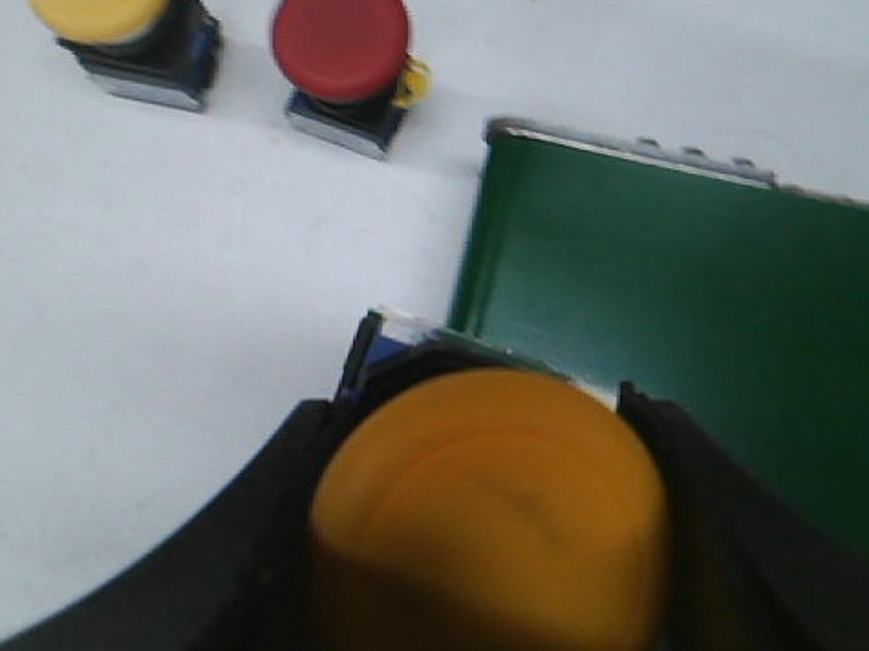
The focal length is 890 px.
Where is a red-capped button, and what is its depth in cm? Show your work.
Position in the image: (341, 30)
Edge pixels: (273, 35), (408, 35)
Apparent size = 408 - 273 = 135 px
True size ≈ 3.6 cm
Depth = focal length * true size / apparent size = 890 * 3.6 / 135 = 23.7 cm
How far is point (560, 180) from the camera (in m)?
0.248
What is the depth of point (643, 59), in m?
0.329
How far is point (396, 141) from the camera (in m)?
0.318
